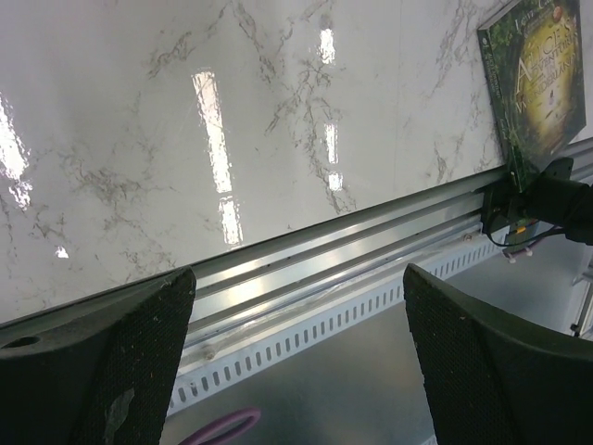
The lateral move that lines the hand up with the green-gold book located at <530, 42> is 25 cm to the right.
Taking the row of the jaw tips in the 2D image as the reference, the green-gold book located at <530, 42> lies above it.
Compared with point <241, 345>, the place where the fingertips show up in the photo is higher.
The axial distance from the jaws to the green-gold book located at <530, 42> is 31 cm.
